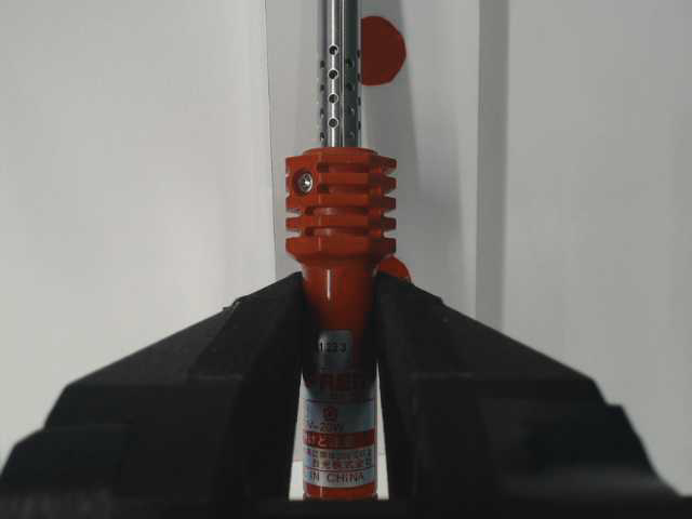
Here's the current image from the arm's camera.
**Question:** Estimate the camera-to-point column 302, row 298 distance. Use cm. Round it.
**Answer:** 15 cm

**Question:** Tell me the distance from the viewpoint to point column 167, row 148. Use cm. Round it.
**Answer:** 21 cm

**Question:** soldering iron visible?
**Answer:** Yes

